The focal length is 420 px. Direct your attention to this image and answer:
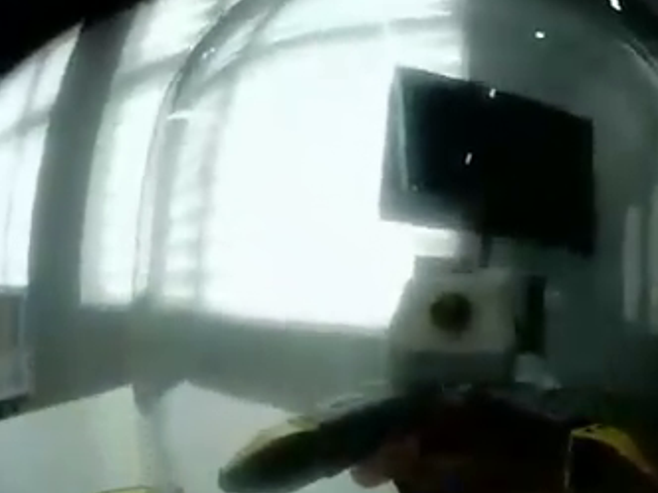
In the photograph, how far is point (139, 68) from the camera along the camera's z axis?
6.497 ft

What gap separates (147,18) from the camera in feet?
6.730

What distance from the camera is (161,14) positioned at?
79.20 inches

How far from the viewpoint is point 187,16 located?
1931 mm

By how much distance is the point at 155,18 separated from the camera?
2.024m
